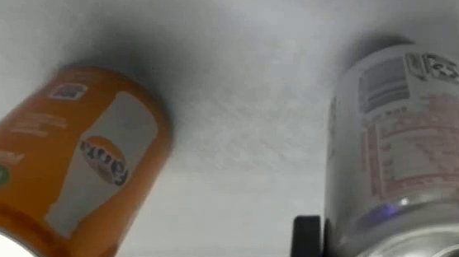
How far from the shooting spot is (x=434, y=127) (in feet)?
0.511

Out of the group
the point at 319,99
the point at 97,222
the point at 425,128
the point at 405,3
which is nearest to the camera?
the point at 425,128

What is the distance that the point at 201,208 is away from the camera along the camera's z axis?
0.271 meters

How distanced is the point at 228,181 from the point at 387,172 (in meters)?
0.124

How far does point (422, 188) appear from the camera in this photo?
0.134 metres

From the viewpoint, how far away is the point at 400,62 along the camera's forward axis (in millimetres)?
195

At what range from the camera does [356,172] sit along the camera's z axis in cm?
15.6

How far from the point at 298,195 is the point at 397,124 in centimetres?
10.3

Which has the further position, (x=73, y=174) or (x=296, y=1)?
(x=296, y=1)

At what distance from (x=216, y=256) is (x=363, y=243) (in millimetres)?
154

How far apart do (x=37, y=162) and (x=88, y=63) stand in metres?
0.076

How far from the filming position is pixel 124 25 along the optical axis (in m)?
0.243

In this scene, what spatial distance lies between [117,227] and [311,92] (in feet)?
0.299

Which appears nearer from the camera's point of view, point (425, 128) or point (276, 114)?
point (425, 128)

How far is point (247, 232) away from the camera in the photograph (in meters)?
0.271

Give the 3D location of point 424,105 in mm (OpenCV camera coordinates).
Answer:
(55, -7, 166)

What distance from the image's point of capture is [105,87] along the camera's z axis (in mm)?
233

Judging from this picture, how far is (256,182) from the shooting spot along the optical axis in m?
0.260

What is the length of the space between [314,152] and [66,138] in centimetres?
9.9

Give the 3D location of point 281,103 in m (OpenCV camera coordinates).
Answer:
(0.021, -0.010, 0.243)

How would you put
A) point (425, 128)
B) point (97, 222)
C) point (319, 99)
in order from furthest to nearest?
point (319, 99), point (97, 222), point (425, 128)

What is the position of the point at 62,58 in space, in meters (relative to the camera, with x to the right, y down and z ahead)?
(-0.065, -0.027, 0.255)
